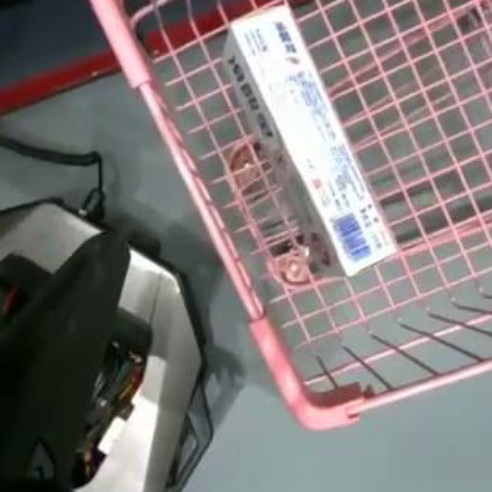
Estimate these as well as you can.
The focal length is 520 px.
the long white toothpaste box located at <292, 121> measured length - 19.8 centimetres
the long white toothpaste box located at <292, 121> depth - 37.2 centimetres
